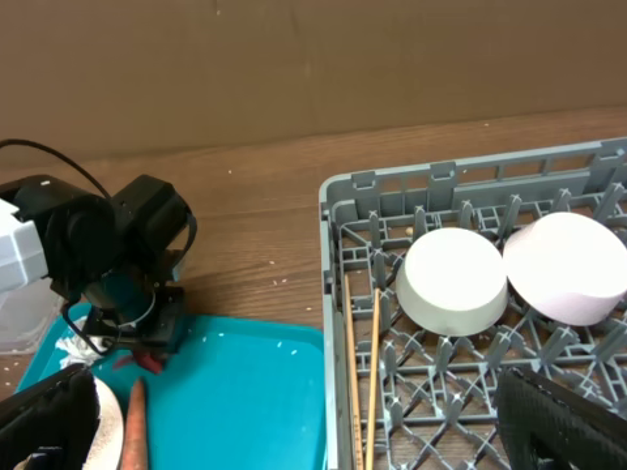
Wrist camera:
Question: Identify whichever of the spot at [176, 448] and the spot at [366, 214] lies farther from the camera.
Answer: spot at [366, 214]

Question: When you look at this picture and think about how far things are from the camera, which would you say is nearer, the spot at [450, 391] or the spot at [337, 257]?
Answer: spot at [450, 391]

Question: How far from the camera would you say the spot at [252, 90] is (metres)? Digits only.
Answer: 0.665

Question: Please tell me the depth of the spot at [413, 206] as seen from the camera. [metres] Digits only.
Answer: 0.571

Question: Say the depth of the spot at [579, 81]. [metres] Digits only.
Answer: 0.627

